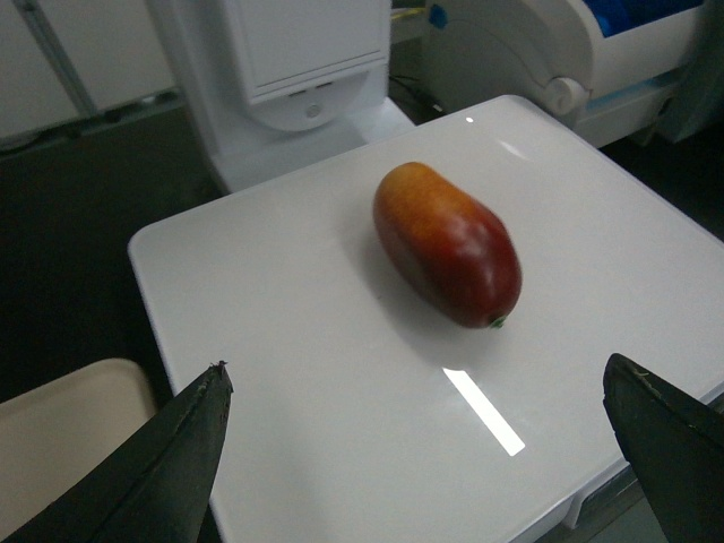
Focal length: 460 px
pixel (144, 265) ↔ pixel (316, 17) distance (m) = 0.21
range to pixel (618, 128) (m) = 0.44
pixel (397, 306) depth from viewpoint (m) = 0.28
